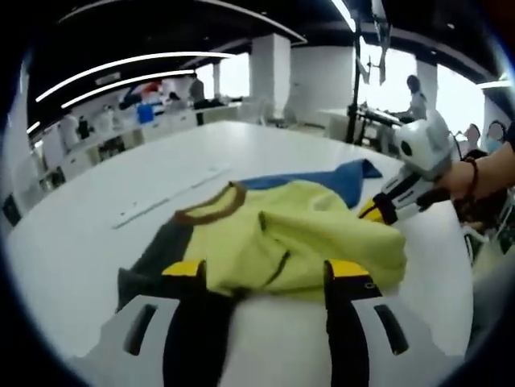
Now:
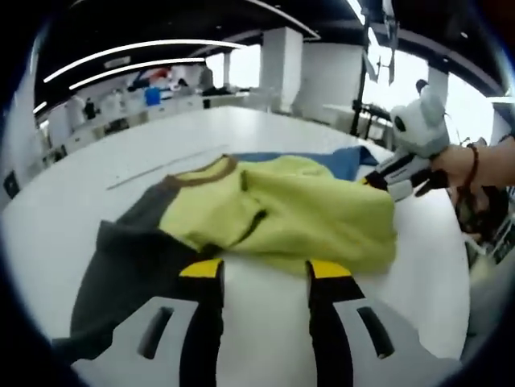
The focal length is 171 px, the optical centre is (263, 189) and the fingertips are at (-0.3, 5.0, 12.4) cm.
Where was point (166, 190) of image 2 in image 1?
[179, 229]
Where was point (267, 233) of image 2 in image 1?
[294, 274]
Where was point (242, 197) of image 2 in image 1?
[262, 238]
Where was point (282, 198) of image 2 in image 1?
[302, 239]
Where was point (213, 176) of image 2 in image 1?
[224, 210]
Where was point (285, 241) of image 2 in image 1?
[310, 278]
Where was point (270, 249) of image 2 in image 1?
[296, 287]
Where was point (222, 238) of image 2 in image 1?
[250, 282]
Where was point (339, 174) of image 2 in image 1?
[347, 199]
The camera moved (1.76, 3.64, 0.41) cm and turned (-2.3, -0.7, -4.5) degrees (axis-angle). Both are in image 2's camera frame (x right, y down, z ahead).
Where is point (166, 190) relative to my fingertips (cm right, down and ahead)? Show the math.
Same point in image 1: (179, 229)
Lens distortion: too large to triangulate
Depth by eye ≈ 21.1 cm
Right of the camera ≈ -13.6 cm
Down from the camera ≈ 0.2 cm
From the fingertips = (right, down, depth) - fingertips = (-13.6, 0.2, 21.1) - (-0.3, 5.0, 12.4) = (-13.3, -4.8, 8.7) cm
Between the fingers? no
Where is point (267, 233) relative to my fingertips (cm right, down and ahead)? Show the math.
Same point in image 1: (294, 274)
Lens distortion: too large to triangulate
Depth by eye ≈ 13.9 cm
Right of the camera = (x - centre x) × depth / focal length = (267 - 263) × 13.9 / 171 = 0.3 cm
Down from the camera = (y - centre y) × depth / focal length = (233 - 189) × 13.9 / 171 = 3.6 cm
From the fingertips = (right, down, depth) - fingertips = (0.3, 3.6, 13.9) - (-0.3, 5.0, 12.4) = (0.6, -1.4, 1.5) cm
Between the fingers? maybe
